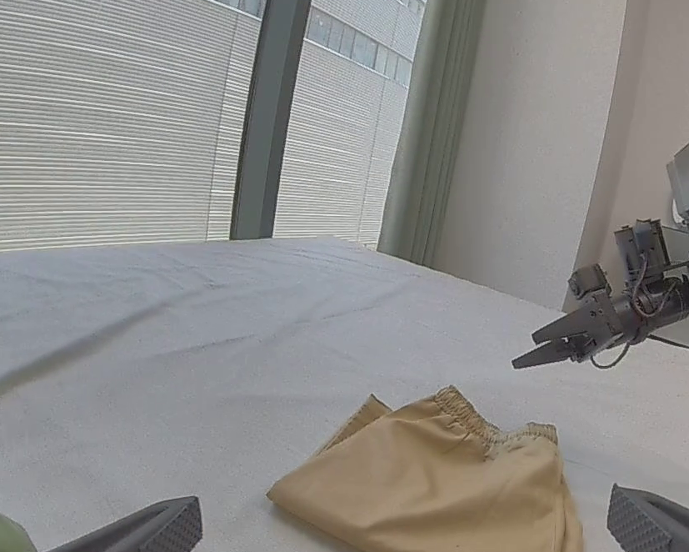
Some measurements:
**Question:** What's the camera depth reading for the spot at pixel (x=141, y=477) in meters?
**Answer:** Its depth is about 0.36 m.

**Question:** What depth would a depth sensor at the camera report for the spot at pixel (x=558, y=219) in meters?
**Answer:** I'd say 1.95 m.

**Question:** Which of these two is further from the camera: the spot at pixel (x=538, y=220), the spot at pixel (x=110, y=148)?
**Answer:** I think the spot at pixel (x=538, y=220).

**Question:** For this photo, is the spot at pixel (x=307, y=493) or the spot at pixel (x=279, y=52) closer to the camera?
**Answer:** The spot at pixel (x=307, y=493) is nearer.

